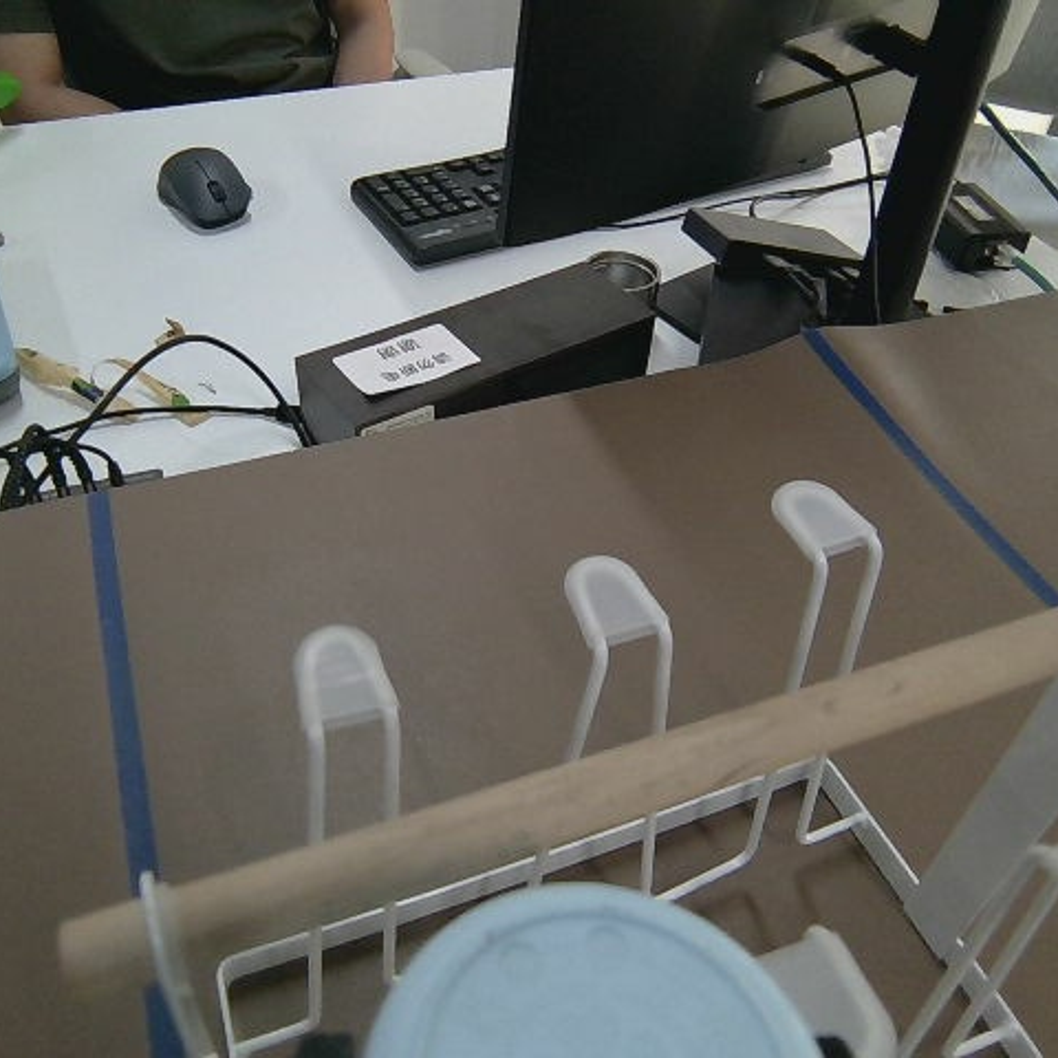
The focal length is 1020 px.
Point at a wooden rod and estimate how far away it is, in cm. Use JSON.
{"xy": [272, 898], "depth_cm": 16.6}
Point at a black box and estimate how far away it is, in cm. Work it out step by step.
Pixel: (560, 331)
Opposite edges: (299, 387), (650, 311)
Apparent size = sqrt((650 - 299)**2 + (387 - 311)**2) = 359 px
True size ~ 23.6 cm
Depth = focal length * true size / apparent size = 1020 * 23.6 / 359 = 67.1 cm
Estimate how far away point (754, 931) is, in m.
0.35
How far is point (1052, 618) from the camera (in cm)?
22.1
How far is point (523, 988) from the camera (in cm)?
15.6
